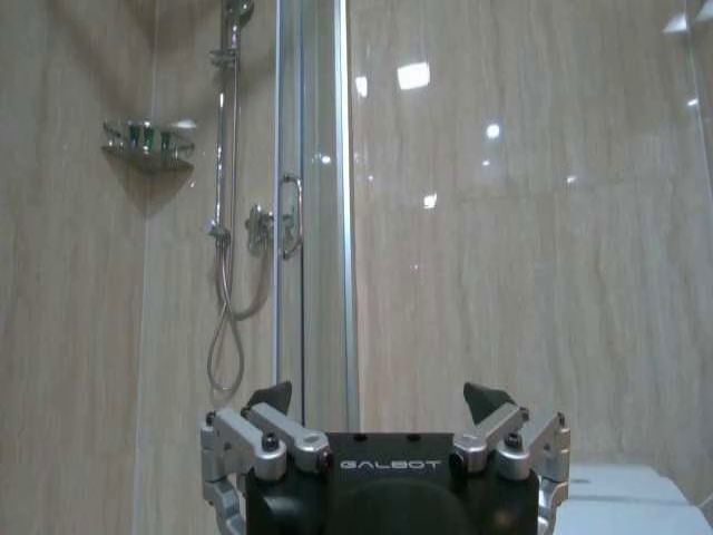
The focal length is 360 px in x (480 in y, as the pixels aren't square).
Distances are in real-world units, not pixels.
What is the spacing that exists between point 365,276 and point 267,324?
0.380m

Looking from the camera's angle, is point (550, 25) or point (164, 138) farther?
point (164, 138)

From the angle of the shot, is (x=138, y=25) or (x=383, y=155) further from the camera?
(x=138, y=25)

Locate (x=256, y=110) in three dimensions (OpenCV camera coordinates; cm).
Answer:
(-40.6, -46.7, 142.7)

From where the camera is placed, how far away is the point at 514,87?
1.228 meters

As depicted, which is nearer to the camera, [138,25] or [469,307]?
[469,307]

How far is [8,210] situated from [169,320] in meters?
0.534

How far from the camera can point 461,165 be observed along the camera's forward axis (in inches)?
48.60

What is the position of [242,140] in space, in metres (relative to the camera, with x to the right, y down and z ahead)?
(-0.463, -0.378, 1.425)

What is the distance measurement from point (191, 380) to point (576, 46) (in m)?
1.614

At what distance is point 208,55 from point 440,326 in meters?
1.243

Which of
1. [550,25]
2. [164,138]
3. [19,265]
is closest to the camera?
[19,265]

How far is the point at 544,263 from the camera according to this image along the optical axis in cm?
114.0

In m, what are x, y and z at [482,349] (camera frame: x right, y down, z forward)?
(0.391, 0.192, 1.146)

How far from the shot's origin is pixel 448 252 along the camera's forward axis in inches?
47.59

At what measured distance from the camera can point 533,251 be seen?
115.1 centimetres

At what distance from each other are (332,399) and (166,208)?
2.932 ft

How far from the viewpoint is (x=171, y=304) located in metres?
1.404

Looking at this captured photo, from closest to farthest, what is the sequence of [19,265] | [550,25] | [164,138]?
[19,265]
[550,25]
[164,138]

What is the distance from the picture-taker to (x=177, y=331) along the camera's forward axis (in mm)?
1384

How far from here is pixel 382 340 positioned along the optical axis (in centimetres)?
121.8

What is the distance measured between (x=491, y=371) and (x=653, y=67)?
0.885 meters

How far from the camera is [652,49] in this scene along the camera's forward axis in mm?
1150
